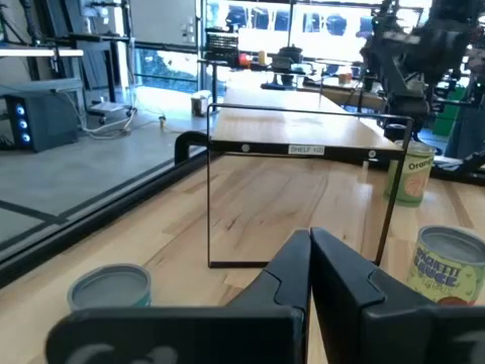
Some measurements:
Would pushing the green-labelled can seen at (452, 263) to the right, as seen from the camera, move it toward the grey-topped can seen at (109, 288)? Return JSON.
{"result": "no"}
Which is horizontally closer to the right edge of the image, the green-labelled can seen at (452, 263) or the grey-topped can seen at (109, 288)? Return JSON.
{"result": "the green-labelled can"}
